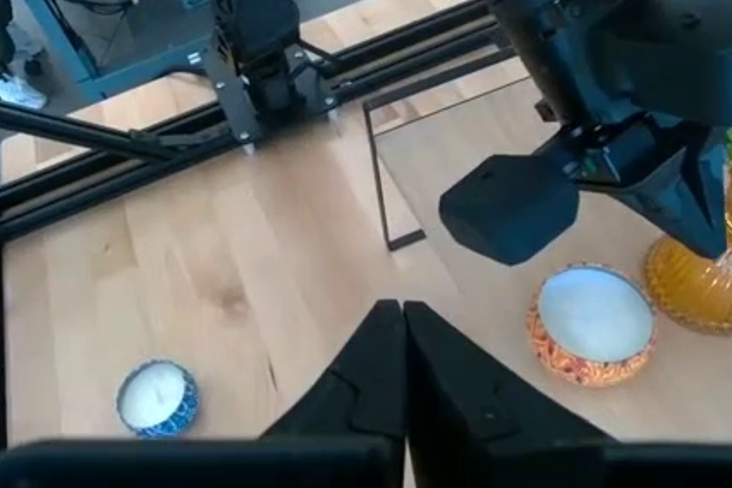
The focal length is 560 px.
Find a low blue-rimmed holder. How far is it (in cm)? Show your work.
Pixel: (158, 390)
Edge pixels: (117, 398), (198, 398)
Apparent size = 198 − 117 = 81 px
Physical size ≈ 6.6 cm
Depth = focal length × physical size / apparent size = 560 × 6.6 / 81 = 45.6 cm
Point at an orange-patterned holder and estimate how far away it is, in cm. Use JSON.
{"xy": [590, 313], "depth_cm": 28.4}
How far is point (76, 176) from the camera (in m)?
0.648
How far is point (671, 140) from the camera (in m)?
0.232
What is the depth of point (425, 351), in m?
0.084
